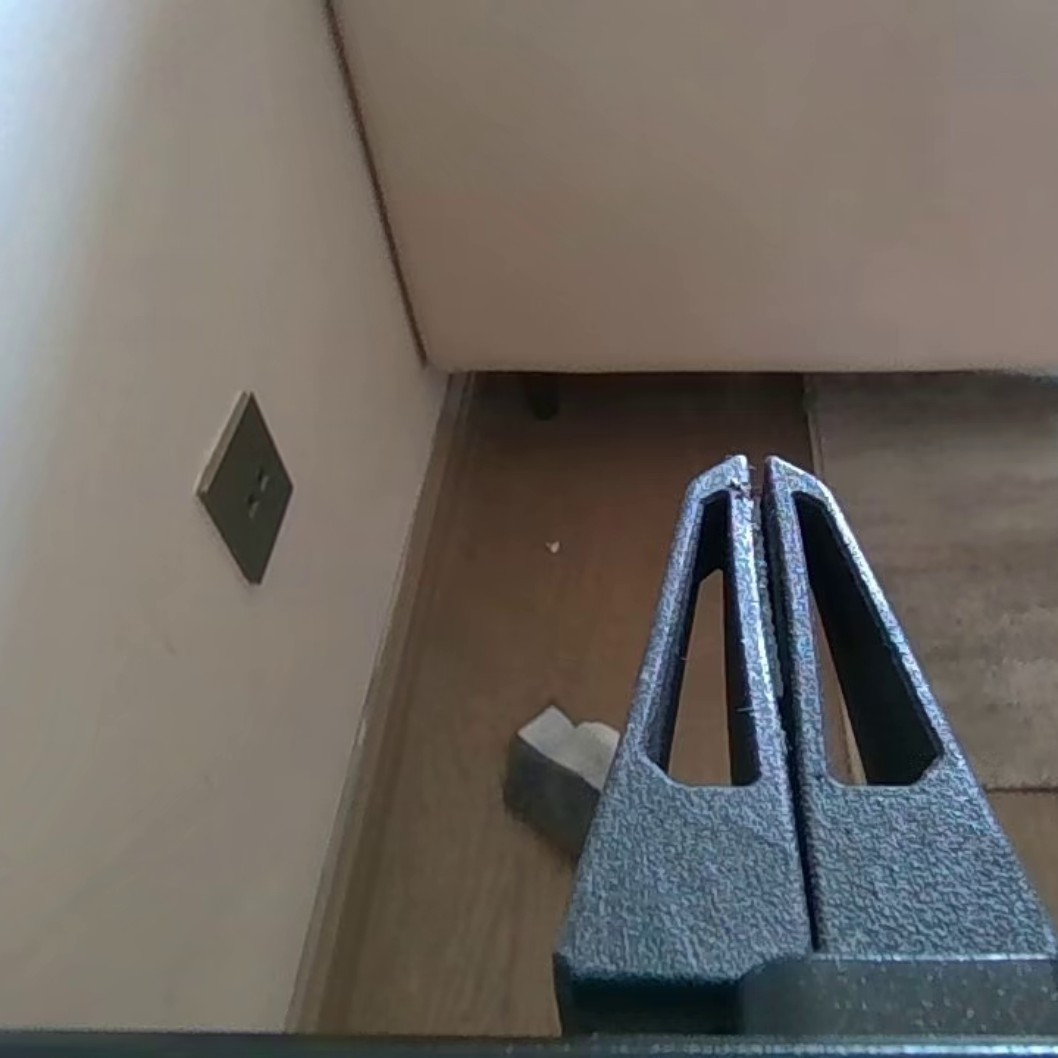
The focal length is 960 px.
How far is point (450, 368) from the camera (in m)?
0.960
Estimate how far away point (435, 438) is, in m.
1.012
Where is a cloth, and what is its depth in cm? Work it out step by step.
Position in the image: (560, 761)
Endpoints: (533, 831), (572, 721)
Size in the image = sqrt((572 - 533)^2 + (831 - 721)^2) = 117 px
True size ≈ 10.3 cm
Distance from the camera = focal length * true size / size in the image = 960 * 10.3 / 117 = 84.5 cm
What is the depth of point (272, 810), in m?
0.602
